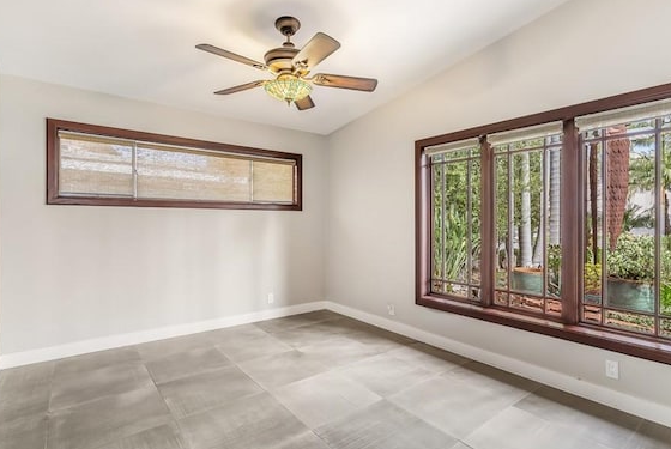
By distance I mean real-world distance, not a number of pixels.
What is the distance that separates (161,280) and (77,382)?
1.35 meters

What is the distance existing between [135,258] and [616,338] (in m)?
4.61

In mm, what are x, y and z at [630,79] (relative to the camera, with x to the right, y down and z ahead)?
(2146, -1052, 2588)

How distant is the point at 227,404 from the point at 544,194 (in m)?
3.17

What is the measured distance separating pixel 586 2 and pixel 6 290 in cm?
558

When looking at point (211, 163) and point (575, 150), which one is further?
point (211, 163)

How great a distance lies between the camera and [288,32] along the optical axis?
2.87 m

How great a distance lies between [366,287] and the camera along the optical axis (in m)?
4.98

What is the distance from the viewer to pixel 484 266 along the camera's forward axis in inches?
144

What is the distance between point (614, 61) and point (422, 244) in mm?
2370

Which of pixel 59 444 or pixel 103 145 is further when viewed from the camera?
pixel 103 145

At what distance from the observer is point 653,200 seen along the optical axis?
2.60m

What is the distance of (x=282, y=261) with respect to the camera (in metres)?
5.32

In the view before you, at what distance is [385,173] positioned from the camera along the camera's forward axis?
4.68 meters

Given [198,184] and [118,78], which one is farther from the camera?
[198,184]

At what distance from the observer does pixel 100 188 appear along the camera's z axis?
3.99m

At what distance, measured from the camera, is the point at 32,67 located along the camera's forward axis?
345 cm

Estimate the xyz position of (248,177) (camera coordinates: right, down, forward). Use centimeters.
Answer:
(-117, -63, 501)

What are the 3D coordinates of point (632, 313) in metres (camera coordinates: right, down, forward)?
(2.25, 0.67, 2.70)

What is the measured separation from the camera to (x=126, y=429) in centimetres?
248

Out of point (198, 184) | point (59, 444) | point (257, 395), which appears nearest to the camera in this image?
point (59, 444)

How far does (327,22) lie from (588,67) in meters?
2.09

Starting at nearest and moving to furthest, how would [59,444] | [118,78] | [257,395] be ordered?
1. [59,444]
2. [257,395]
3. [118,78]
